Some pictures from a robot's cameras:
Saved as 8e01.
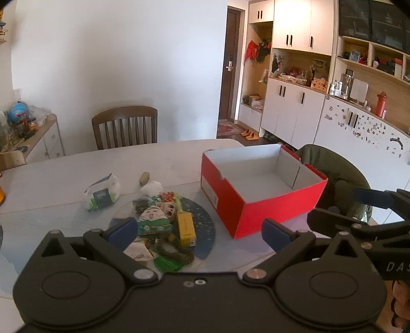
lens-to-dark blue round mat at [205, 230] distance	41.6 cm
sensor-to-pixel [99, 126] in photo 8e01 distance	112.8 cm
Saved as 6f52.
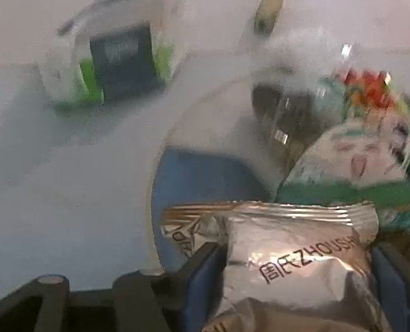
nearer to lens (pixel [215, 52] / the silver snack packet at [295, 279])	The silver snack packet at [295, 279]
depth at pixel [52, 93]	28.7 cm
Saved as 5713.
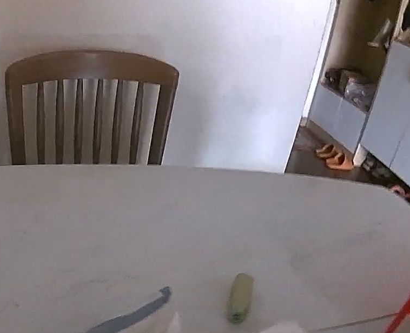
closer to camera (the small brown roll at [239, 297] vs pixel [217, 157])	The small brown roll at [239, 297]
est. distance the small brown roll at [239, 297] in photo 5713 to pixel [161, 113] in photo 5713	82.0 cm
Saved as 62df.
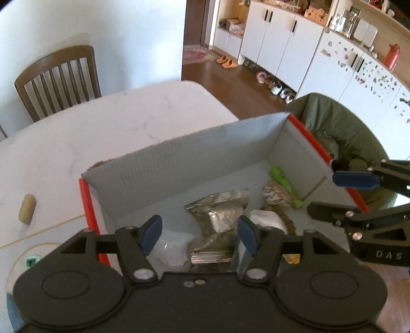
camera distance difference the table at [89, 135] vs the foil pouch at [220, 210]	10.0 cm
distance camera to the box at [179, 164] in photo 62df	22.4 cm
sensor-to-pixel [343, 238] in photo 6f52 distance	14.6 cm
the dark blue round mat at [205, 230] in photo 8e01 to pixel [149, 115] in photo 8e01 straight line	102.1 cm
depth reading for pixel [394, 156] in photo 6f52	26.5 cm
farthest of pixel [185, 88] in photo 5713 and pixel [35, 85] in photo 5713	Pixel [185, 88] in photo 5713
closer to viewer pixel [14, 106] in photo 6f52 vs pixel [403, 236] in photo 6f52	Pixel [403, 236] in photo 6f52
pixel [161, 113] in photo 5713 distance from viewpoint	110.9 cm
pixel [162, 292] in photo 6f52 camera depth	10.6 cm
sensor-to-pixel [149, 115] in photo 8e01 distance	121.6 cm
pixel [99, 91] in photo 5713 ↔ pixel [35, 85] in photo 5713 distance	17.8 cm
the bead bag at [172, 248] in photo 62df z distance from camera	23.1 cm
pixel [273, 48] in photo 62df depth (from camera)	163.5 cm
